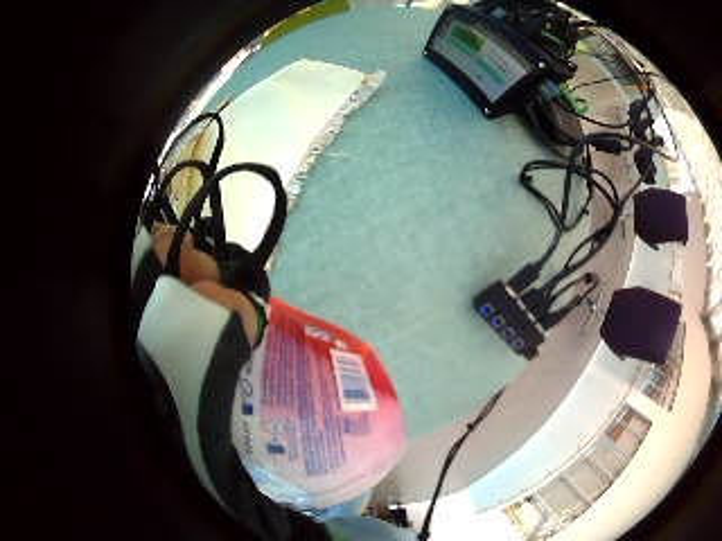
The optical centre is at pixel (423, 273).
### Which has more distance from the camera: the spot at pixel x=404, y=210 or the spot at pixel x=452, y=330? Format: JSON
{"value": "spot at pixel x=452, y=330"}

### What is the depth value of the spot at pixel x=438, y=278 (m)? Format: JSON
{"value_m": 0.18}

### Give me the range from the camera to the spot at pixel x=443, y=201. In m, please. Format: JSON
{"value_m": 0.17}

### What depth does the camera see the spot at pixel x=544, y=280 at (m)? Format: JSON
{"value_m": 0.21}

